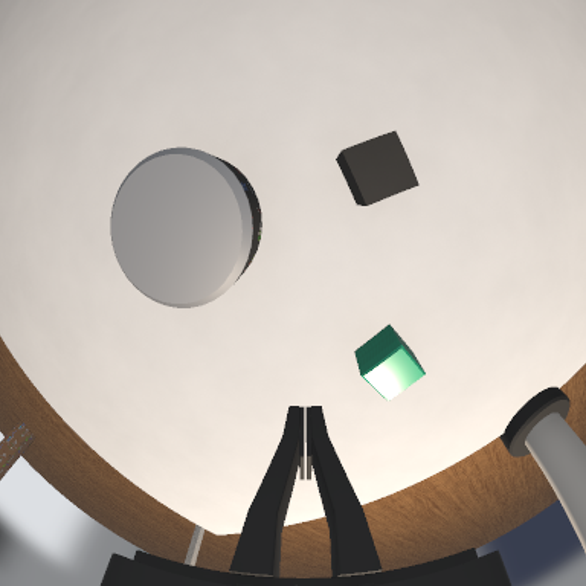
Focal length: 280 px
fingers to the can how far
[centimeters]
Close to 11 centimeters.

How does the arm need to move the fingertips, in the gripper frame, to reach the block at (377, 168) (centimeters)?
3 centimeters right, 12 centimeters up and 3 centimeters forward from the fingertips.

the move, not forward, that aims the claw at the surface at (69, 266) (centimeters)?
Correction is 19 centimeters left and 7 centimeters up.

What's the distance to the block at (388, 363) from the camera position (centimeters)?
It's roughly 15 centimeters from the lens.

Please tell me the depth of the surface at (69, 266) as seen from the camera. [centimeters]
Depth: 17 centimeters.

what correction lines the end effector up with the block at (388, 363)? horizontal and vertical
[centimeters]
5 centimeters right and 2 centimeters up to line up with the block at (388, 363).

